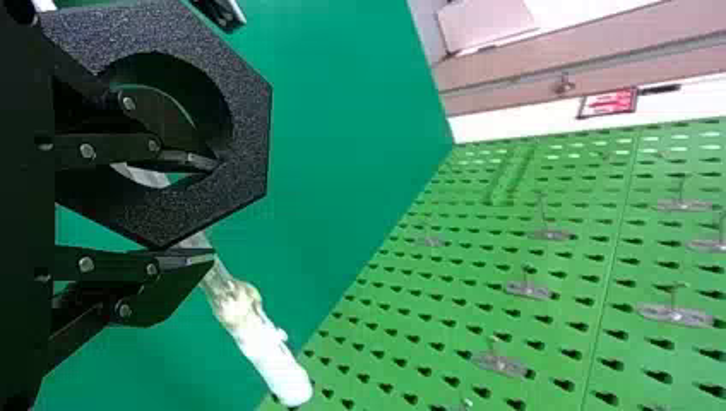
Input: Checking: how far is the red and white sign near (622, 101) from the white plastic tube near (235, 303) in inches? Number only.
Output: 55.2
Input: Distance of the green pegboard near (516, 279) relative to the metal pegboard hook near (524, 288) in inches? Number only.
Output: 1.1
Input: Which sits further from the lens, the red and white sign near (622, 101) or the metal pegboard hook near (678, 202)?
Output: red and white sign
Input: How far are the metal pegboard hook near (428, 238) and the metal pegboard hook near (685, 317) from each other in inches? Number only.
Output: 18.9
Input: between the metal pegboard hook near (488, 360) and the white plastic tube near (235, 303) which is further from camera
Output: metal pegboard hook
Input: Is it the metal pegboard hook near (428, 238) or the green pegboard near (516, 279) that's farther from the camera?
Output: metal pegboard hook
